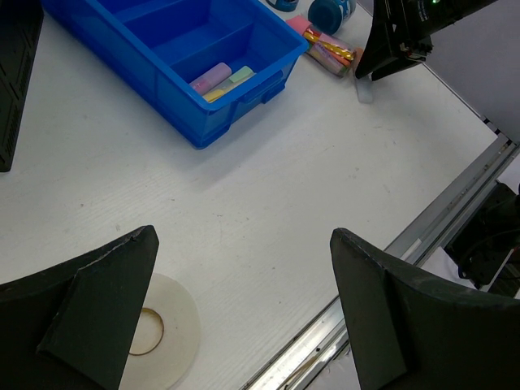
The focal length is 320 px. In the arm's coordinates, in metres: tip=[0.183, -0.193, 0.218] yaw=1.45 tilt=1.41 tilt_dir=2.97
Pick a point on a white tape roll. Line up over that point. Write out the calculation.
White tape roll: pixel (166, 325)
Where the gripper would land: (191, 309)
Error right in the picture ≈ -0.022 m
Error up in the picture ≈ -0.017 m
Picture right, in the arm's axes = (cos(yaw), sin(yaw)) = (cos(1.45), sin(1.45)) = (0.121, 0.993)
Picture up, in the arm's axes = (-sin(yaw), cos(yaw)) = (-0.993, 0.121)
Move = error right × picture right + error up × picture up = -0.022 × (0.121, 0.993) + (-0.017) × (-0.993, 0.121) = (0.014, -0.024) m
New position = tip + move = (0.183, -0.193) + (0.014, -0.024) = (0.197, -0.217) m
Length of the move = √(0.014² + (-0.024)²) = 0.028 m
Lined up already (within 0.02 m)? 0.028 ≥ 0.02, so no
